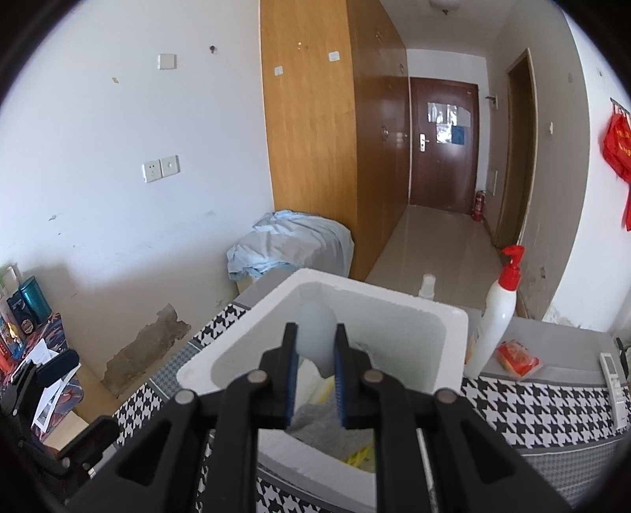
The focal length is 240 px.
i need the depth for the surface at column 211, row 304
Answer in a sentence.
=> The z-distance from the camera to the surface at column 211, row 304 is 1.27 meters.
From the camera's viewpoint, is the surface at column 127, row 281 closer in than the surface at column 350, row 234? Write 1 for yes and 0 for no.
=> 1
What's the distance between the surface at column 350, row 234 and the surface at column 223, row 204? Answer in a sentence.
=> The surface at column 350, row 234 and the surface at column 223, row 204 are 0.76 meters apart.
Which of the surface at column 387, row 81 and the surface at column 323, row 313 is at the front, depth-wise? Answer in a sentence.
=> In the depth comparison of the surface at column 387, row 81 and the surface at column 323, row 313, the closer one is the surface at column 323, row 313.
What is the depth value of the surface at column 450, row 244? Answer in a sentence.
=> The z-distance from the camera to the surface at column 450, row 244 is 2.29 meters.
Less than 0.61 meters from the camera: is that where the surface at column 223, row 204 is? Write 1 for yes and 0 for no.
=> 0
